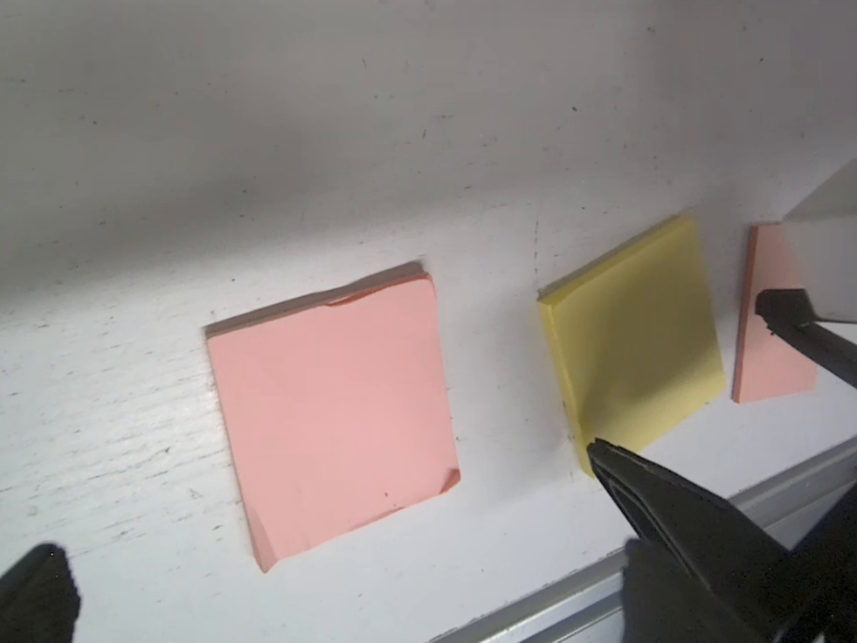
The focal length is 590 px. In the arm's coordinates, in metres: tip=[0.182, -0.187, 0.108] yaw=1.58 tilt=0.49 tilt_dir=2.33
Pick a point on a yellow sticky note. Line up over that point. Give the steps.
Yellow sticky note: pixel (630, 312)
Where the gripper would land: (250, 367)
Offset right in the picture ≈ 0.154 m
Offset up in the picture ≈ 0.002 m
Picture right, in the arm's axes = (cos(yaw), sin(yaw)) = (cos(1.58), sin(1.58)) = (-0.009, 1.000)
Picture up, in the arm's axes = (-sin(yaw), cos(yaw)) = (-1.000, -0.009)
Move = offset right × picture right + offset up × picture up = 0.154 × (-0.009, 1.000) + 0.002 × (-1.000, -0.009) = (-0.003, 0.154) m
Target = tip + move = (0.182, -0.187) + (-0.003, 0.154) = (0.179, -0.033) m
Distance to move = √((-0.003)² + 0.154²) = 0.154 m
Lined up already (within 0.02 m)? 0.154 ≥ 0.02, so no
